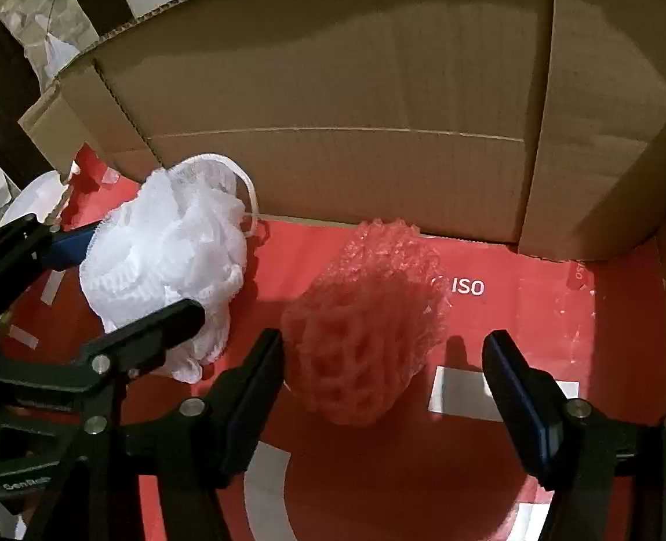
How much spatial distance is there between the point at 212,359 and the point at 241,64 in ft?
0.443

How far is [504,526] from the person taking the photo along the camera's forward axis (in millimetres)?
104

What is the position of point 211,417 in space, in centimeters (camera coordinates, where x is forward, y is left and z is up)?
(7.9, 3.1, -3.6)

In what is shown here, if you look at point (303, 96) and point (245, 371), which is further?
point (303, 96)

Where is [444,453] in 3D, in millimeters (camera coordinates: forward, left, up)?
(128, -43, -76)

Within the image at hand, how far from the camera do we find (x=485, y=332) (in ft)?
0.484

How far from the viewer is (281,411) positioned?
15.5cm

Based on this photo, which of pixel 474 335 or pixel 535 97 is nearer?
pixel 535 97

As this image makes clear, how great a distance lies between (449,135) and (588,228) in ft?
0.246

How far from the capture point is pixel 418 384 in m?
0.145

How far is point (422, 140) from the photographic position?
0.125 metres

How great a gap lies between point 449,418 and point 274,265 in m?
0.120

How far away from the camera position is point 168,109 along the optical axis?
0.515 feet

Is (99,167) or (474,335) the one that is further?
(99,167)

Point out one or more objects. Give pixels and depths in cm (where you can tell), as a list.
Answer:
- red foam net [368,315]
- red floor [385,512]: 12.2 cm

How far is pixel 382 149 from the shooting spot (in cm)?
13.7

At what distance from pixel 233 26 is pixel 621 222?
174 millimetres

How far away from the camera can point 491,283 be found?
0.512 ft
